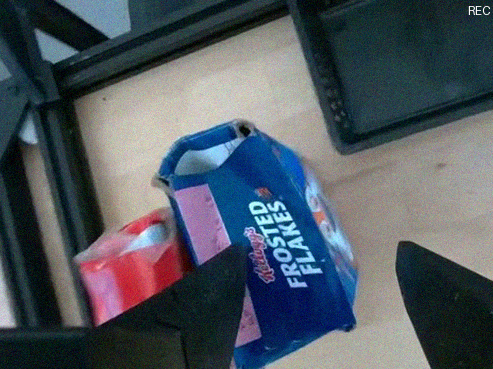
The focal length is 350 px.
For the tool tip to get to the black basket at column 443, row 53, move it 8.2 centimetres right, 6.5 centimetres up and 12.2 centimetres forward.
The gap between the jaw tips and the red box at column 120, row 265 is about 6.5 centimetres.
